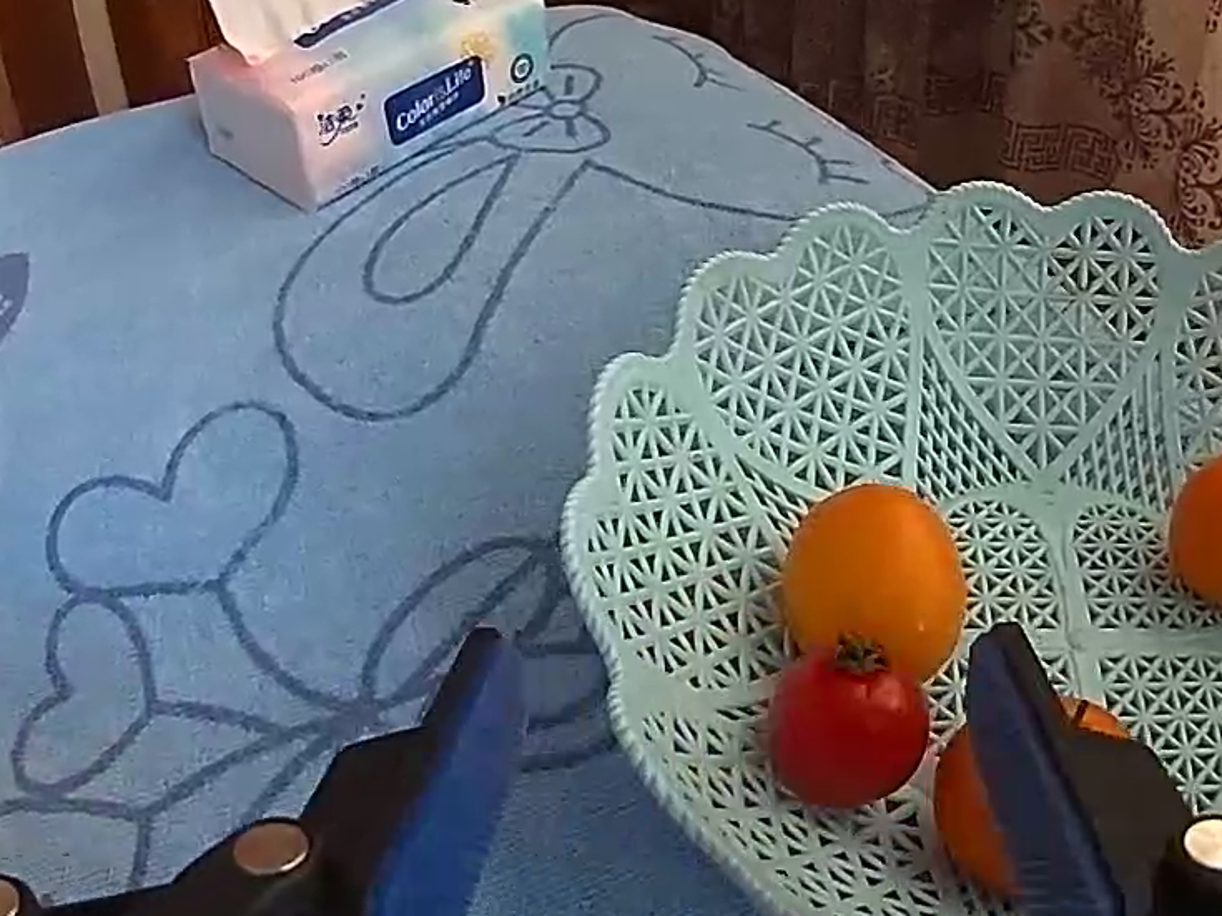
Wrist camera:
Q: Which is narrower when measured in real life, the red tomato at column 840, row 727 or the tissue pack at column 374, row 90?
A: The red tomato
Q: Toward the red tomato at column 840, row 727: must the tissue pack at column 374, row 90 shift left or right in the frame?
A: Right
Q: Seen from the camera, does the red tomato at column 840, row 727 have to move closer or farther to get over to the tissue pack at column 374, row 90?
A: Farther
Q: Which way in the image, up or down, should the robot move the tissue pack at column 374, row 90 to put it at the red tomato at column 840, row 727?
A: Down
